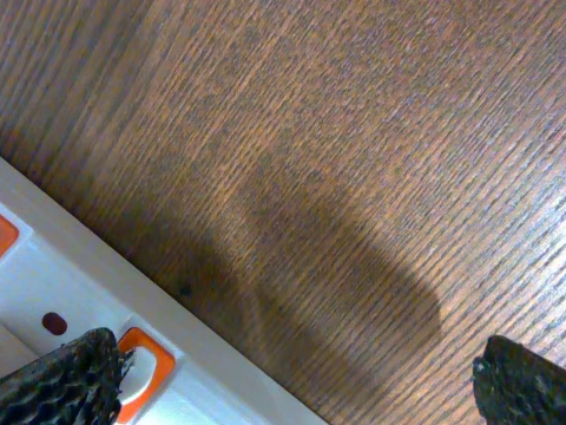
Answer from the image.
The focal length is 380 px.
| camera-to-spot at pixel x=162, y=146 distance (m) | 0.116 |
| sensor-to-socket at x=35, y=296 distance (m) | 0.103 |
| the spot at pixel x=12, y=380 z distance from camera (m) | 0.069 |
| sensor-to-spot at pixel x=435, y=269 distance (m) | 0.106 |
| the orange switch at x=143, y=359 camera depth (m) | 0.103 |
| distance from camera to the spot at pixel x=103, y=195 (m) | 0.122 |
